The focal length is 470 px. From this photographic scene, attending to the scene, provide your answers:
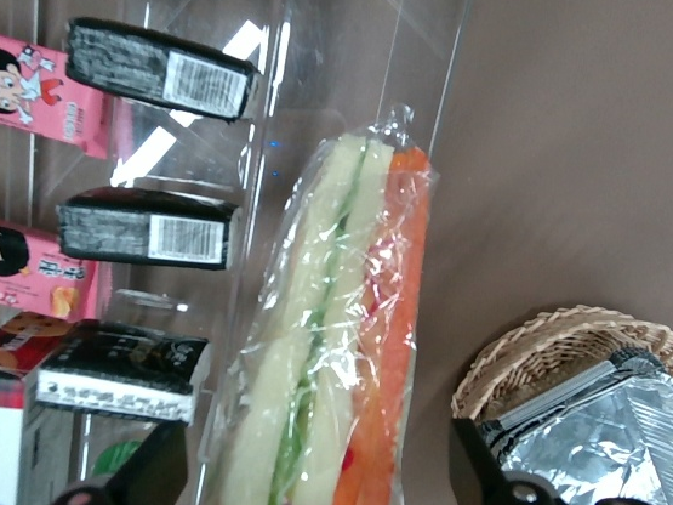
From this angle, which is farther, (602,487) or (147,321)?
(602,487)

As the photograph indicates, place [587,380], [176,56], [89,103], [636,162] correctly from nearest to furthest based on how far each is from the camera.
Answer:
[176,56] < [89,103] < [587,380] < [636,162]

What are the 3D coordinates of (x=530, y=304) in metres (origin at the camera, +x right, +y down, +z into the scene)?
(0.165, 0.044, 0.391)

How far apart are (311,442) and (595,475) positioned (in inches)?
14.31

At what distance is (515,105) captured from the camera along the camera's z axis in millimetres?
351

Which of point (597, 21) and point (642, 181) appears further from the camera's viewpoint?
point (642, 181)

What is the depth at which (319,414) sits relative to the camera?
0.434ft

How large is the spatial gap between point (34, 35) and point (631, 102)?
431mm

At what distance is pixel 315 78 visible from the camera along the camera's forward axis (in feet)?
1.103

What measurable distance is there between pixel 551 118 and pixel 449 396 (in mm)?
245

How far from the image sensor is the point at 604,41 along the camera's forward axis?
0.344 m

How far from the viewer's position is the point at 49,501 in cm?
31.3

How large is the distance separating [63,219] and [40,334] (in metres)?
0.136

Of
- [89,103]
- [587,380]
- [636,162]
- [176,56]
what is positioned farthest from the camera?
[636,162]

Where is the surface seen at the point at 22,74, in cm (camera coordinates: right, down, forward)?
(-17.1, -9.7, 26.0)

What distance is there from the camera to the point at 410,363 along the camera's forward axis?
0.155m

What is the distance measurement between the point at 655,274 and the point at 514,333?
0.464 ft

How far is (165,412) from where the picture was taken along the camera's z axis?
0.235 m

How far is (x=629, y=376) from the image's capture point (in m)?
0.319

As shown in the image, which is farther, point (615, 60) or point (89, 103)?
point (615, 60)

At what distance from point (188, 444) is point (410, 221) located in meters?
0.276

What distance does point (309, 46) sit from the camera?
331 mm

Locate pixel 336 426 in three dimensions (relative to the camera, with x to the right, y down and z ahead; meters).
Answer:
(0.000, 0.050, 0.132)
